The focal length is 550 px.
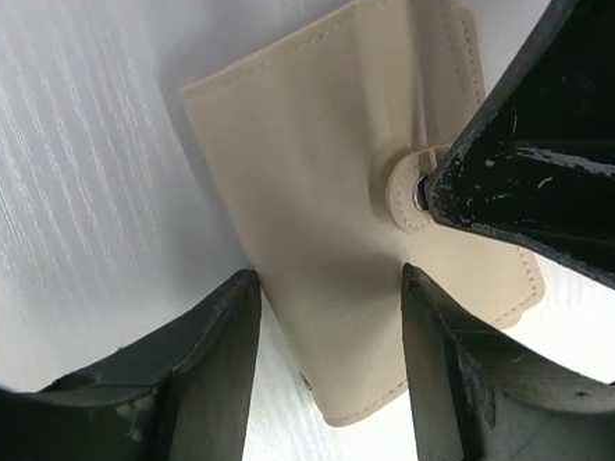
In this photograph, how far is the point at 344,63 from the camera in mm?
131

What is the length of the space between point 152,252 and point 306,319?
0.146 ft

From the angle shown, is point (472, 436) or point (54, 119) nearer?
point (472, 436)

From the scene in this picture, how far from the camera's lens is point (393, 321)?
6.19 inches

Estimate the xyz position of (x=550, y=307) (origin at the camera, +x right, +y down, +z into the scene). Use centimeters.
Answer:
(8.7, 2.7, 19.3)

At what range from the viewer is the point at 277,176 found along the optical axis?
0.135 metres

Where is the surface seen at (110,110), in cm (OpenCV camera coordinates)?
(-4.6, -2.8, 12.7)

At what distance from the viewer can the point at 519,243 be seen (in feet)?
0.391

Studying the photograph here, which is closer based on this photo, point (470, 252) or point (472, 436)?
point (472, 436)

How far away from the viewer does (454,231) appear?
0.156m

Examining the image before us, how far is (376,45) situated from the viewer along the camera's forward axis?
0.132m

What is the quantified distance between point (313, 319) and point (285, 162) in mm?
44

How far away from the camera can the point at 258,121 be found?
0.130 meters

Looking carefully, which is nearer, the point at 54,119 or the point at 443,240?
the point at 54,119

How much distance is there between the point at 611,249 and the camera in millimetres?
101

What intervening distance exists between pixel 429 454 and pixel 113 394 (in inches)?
2.59

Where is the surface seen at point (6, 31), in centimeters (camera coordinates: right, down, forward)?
(-6.5, -4.3, 11.6)

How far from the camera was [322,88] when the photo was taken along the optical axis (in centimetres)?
13.1

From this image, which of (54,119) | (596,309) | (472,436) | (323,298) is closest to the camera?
(472,436)

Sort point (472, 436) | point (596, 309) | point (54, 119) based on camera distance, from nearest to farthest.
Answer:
point (472, 436)
point (54, 119)
point (596, 309)

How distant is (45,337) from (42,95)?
0.060 metres

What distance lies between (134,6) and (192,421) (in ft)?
0.301
